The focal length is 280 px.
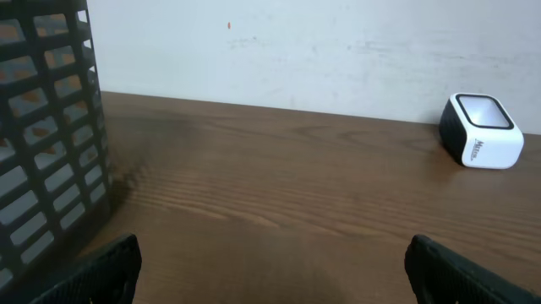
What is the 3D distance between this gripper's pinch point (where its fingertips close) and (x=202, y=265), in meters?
0.20

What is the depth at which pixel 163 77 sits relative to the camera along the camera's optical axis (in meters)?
0.62

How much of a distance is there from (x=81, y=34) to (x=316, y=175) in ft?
1.04

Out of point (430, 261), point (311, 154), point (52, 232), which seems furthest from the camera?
point (311, 154)

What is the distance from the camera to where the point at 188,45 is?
1.880 ft

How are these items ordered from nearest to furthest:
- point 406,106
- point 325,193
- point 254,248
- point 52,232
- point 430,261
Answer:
1. point 430,261
2. point 52,232
3. point 254,248
4. point 325,193
5. point 406,106

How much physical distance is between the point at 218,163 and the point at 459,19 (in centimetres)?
48.8

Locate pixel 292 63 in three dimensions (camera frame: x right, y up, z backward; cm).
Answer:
(4.0, 18.1, -56.1)

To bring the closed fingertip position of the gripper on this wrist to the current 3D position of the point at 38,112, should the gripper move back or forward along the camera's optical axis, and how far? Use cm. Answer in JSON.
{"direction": "forward", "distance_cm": 10.2}

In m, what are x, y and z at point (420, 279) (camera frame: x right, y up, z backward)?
(0.047, -0.040, -0.086)

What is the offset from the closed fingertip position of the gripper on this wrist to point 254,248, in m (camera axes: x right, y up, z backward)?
(-0.018, -0.069, -0.196)

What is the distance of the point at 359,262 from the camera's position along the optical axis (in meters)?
0.28

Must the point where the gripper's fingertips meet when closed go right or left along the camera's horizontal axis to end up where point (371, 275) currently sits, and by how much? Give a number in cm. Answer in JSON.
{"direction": "right", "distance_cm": 9.9}

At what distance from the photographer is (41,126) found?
0.658 ft

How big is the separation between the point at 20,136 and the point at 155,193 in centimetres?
18.5

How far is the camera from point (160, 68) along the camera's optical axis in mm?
611

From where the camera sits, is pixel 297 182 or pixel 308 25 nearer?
pixel 297 182

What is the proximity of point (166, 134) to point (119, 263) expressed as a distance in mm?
443

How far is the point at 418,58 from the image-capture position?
521mm

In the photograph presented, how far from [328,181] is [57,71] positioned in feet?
1.07

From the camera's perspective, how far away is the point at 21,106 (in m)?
0.18

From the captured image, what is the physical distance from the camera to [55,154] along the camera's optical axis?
0.22m

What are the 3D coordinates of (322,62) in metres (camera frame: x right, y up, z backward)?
(0.100, 0.181, -0.550)

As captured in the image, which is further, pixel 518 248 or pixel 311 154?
pixel 311 154

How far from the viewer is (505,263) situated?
0.29 meters

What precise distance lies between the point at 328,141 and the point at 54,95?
1.303ft
